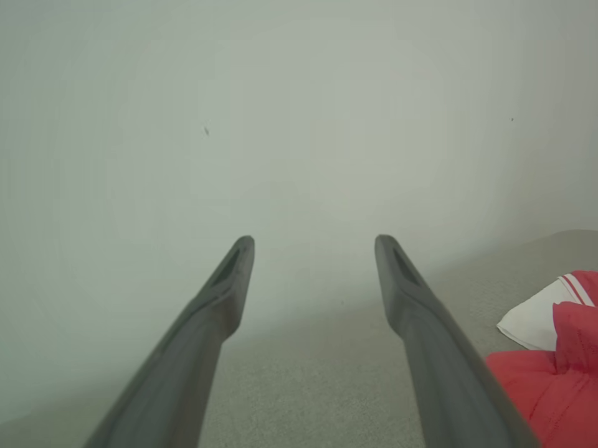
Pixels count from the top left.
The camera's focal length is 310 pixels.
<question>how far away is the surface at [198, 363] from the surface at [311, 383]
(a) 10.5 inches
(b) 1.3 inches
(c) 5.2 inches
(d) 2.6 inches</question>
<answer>(a)</answer>
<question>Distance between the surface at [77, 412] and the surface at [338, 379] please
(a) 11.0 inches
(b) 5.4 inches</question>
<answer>(a)</answer>
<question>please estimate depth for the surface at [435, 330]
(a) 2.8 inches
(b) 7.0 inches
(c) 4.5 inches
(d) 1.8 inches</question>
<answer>(a)</answer>
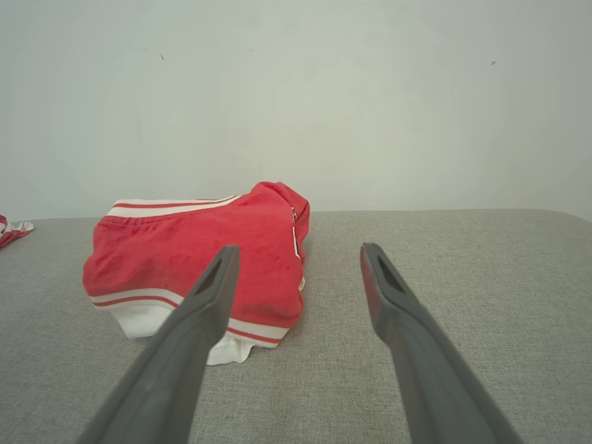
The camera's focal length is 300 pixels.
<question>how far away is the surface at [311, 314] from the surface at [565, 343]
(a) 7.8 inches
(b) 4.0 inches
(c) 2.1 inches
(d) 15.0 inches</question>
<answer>(a)</answer>
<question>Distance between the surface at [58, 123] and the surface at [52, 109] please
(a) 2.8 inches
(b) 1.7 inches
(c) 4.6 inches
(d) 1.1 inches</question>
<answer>(d)</answer>
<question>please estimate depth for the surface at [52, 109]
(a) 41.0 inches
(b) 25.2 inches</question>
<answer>(b)</answer>
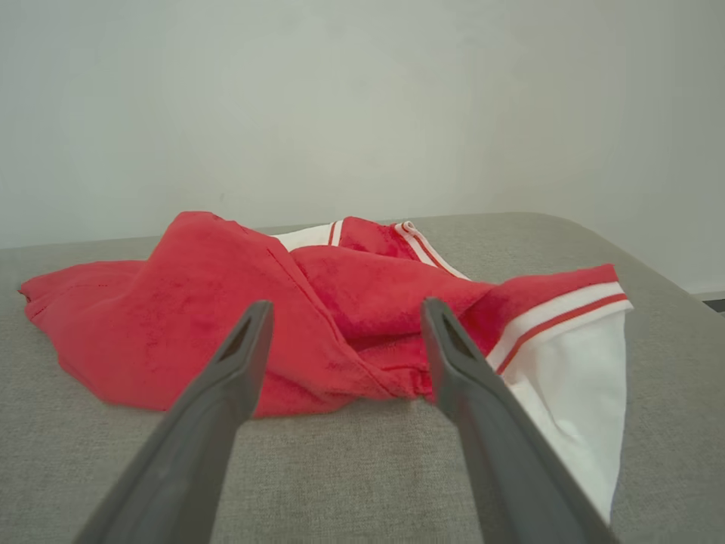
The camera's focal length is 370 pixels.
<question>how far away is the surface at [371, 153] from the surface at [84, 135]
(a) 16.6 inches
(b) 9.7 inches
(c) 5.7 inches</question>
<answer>(a)</answer>
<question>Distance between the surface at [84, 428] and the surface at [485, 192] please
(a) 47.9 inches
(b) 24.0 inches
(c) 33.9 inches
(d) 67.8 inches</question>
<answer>(b)</answer>
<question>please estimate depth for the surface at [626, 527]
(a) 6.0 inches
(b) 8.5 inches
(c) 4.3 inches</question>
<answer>(a)</answer>
